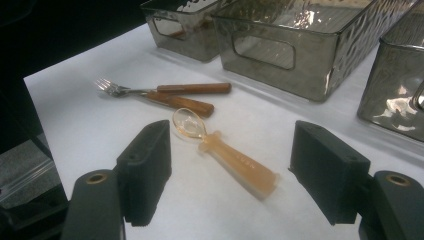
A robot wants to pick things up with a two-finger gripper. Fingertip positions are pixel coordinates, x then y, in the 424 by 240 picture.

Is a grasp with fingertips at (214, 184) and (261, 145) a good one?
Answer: Yes

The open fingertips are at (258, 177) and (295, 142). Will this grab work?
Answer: No

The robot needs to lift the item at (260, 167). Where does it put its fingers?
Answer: [[219, 174], [251, 148]]

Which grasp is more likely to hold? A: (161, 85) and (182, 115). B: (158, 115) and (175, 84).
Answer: B

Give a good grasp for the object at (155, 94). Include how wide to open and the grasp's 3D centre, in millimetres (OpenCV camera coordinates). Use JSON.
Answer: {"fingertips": [[167, 124], [190, 80]], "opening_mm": 86, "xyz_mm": [-40, -26, 279]}

